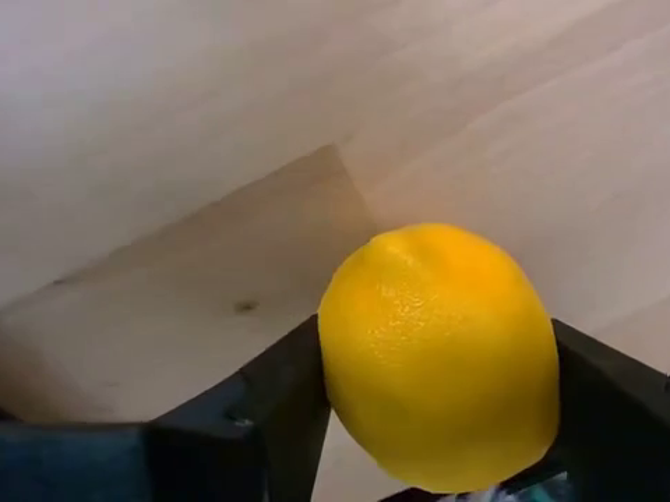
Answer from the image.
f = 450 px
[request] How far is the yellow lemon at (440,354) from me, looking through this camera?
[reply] 0.075m
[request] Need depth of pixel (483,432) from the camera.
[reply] 0.077m
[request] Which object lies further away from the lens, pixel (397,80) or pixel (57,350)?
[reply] pixel (57,350)
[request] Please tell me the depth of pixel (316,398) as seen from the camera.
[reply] 0.089m
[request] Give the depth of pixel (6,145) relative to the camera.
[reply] 0.093m
